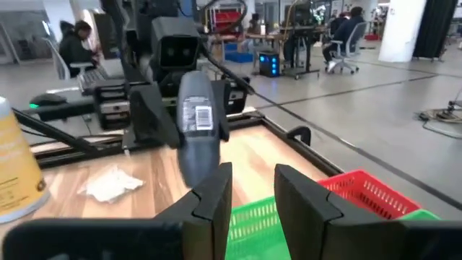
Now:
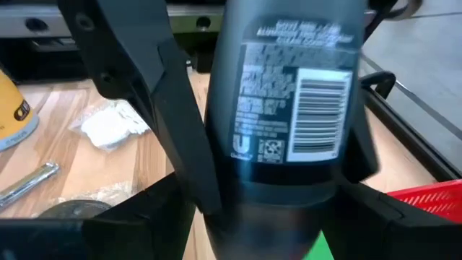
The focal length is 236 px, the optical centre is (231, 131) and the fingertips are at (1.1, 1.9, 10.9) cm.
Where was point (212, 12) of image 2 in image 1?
[174, 98]
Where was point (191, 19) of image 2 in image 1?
[169, 101]
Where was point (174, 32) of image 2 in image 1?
[165, 106]
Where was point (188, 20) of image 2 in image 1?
[168, 102]
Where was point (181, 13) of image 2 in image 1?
[166, 100]
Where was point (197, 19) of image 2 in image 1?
[171, 101]
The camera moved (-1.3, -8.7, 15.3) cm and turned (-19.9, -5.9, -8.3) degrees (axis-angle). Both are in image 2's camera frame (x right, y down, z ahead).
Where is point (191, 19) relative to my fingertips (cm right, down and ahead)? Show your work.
Same point in image 1: (169, 101)
Lens distortion: small, but there's too little parallax to triangulate reliably
Estimated depth ~ 9.8 cm
Right of the camera = (x - centre x) * depth / focal length = (191 - 231) * 9.8 / 236 = -1.7 cm
Down from the camera = (y - centre y) * depth / focal length = (19 - 131) * 9.8 / 236 = -4.7 cm
From the fingertips = (right, down, depth) - fingertips = (-1.7, -4.7, 9.8) - (1.1, 1.9, 10.9) = (-2.8, -6.6, -1.1) cm
Between the fingers? no
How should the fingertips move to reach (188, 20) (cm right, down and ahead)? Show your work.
Same point in image 1: (168, 102)
Lens distortion: small, but there's too little parallax to triangulate reliably
Estimated depth ~ 9.8 cm
Right of the camera = (x - centre x) * depth / focal length = (188 - 231) * 9.8 / 236 = -1.8 cm
Down from the camera = (y - centre y) * depth / focal length = (20 - 131) * 9.8 / 236 = -4.6 cm
From the fingertips = (right, down, depth) - fingertips = (-1.8, -4.6, 9.8) - (1.1, 1.9, 10.9) = (-2.9, -6.5, -1.1) cm
Between the fingers? no
